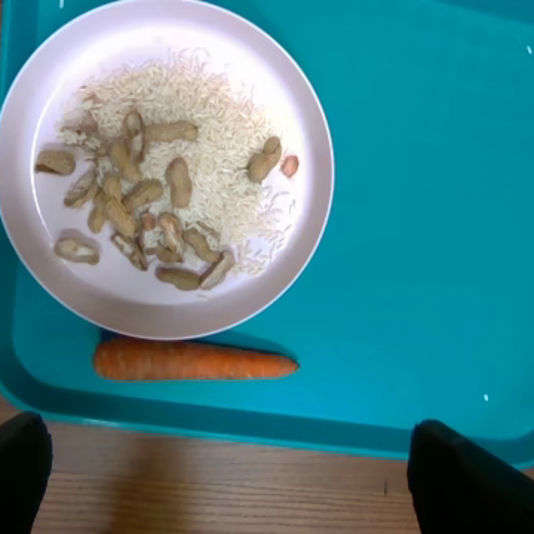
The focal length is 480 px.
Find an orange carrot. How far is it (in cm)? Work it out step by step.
Pixel: (132, 361)
Opposite edges: (94, 359), (289, 359)
Size in the image = 289 - 94 = 195 px
Actual size ≈ 12.3 cm
Depth = focal length · actual size / size in the image = 480 · 12.3 / 195 = 30.3 cm
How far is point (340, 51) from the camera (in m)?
0.276
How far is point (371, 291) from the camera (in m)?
0.317
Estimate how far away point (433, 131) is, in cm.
29.3
